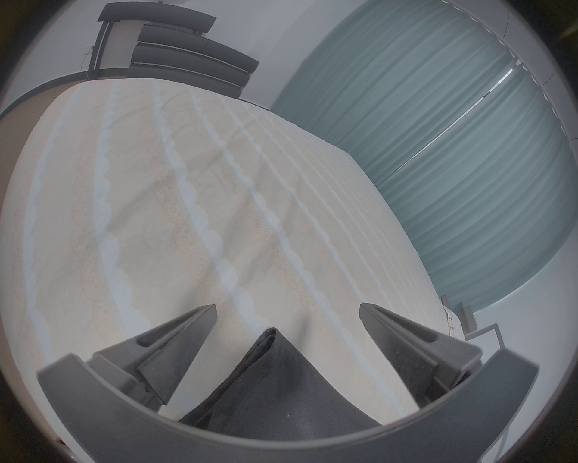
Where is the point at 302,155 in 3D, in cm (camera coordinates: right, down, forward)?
(3.4, -18.8, 36.5)

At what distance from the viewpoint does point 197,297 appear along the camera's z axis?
95mm

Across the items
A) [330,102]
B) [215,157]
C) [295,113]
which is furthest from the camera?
[295,113]

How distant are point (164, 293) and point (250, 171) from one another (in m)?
0.173

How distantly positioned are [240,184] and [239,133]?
0.132 m

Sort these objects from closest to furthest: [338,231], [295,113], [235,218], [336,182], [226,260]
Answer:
[226,260]
[235,218]
[338,231]
[336,182]
[295,113]

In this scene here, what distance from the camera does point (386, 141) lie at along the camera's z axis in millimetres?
1109

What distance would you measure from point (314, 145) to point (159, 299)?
1.961 feet

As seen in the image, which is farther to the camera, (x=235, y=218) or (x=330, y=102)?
(x=330, y=102)

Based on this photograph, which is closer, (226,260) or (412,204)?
(226,260)

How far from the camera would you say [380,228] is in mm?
472

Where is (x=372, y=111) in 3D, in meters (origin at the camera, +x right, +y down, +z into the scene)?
(0.758, -1.083, 1.083)

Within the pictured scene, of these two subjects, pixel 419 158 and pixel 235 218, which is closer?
pixel 235 218

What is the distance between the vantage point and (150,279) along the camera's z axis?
0.079m

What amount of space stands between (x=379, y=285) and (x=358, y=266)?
2.94 inches

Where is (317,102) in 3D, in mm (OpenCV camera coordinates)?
(307, -1373, 1348)

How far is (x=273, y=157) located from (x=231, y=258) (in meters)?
0.211

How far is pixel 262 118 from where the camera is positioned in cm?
35.6

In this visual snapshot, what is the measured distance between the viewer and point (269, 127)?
346 millimetres

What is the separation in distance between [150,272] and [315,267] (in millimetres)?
165

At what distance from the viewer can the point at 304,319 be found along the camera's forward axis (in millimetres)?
140

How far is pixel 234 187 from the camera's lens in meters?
0.169

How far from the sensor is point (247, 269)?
0.131m
